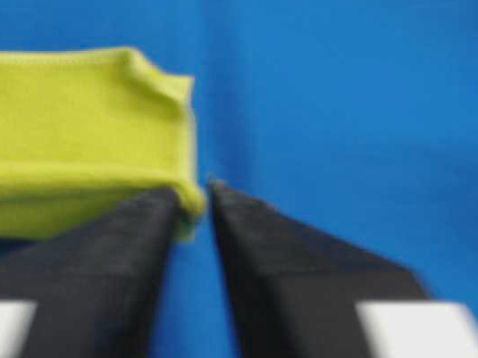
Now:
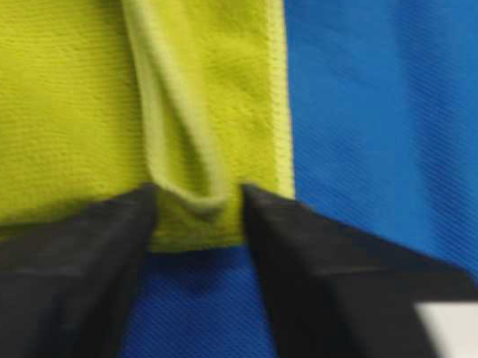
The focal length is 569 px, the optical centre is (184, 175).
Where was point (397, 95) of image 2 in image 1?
[206, 274]
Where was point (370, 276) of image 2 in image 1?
on the gripper
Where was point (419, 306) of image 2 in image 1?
on the gripper
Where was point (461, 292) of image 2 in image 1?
on the gripper
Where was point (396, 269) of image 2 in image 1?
on the gripper
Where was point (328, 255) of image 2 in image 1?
on the gripper
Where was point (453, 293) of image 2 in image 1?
on the gripper
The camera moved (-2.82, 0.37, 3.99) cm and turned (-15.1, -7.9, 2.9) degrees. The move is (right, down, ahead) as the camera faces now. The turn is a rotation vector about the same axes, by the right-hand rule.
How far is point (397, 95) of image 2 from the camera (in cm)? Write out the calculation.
Match in image 1: (206, 274)
Lens distortion: small
With the camera's turn undone = (206, 274) rotated by (15.1, 7.9, -2.9) degrees = (286, 120)
Disparity in x = 286 - 397 = -111 px
Pixels from centre = 286 - 184 = 102 px
Depth = (focal length * move right - pixels from centre * move ahead) / disparity = (569 * (-2.82) - 102 * 3.99) / (-111) = (-1604.58 - 406.98) / (-111) = -2011.56 / (-111) = 18.1 cm
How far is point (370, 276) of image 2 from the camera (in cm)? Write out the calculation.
Match in image 1: it moves with the camera, so can't triangulate
Depth by eye ~ 8.0 cm
